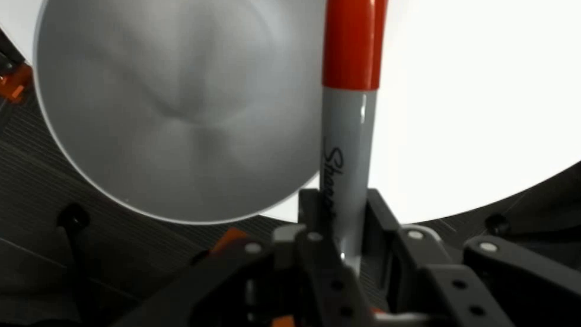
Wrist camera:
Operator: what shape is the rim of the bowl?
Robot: round
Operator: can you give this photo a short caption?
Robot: gripper holding a sharpie near a bowl
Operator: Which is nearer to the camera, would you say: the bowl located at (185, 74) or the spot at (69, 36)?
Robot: spot at (69, 36)
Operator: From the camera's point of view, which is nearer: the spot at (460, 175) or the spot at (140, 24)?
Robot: spot at (140, 24)
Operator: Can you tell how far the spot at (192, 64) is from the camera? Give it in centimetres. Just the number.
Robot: 29.1
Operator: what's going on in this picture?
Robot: a black robotic gripper is holding a grey sharpie with a red cap, with a grey metallic-looking bowl and a white surface behind it.
